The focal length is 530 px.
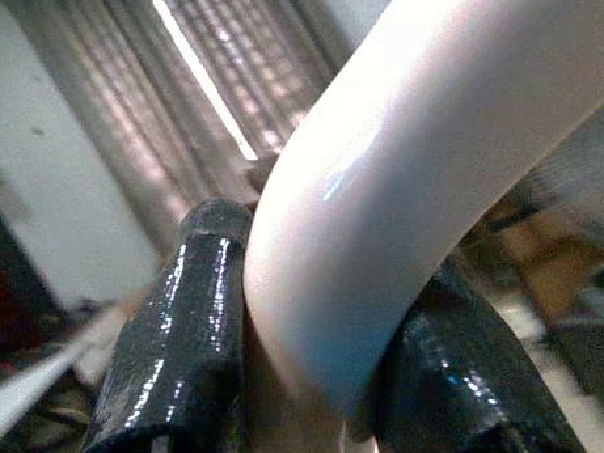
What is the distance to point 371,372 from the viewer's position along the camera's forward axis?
0.217ft

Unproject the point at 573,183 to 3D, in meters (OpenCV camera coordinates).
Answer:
(0.448, -0.072, 0.916)

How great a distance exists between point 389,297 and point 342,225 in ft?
0.034

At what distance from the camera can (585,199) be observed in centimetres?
91.4

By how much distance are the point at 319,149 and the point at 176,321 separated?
0.084 feet

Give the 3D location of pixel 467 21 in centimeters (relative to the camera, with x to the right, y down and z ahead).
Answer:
(1.8, -2.2, 5.8)

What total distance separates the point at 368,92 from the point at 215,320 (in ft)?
0.102

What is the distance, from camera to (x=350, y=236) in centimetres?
6.0

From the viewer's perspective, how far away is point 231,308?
6.3 cm

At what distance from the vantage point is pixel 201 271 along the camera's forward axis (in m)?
0.066

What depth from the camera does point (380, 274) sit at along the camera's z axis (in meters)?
0.062

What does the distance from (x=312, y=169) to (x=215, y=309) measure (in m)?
0.020

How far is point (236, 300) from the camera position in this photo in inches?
2.55

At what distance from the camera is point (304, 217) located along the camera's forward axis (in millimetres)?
62

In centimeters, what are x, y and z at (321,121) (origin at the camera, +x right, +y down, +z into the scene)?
(0.2, -1.3, 6.4)

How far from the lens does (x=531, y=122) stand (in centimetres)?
6.1

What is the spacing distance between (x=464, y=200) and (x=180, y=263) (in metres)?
0.036

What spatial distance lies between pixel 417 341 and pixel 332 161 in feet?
0.072
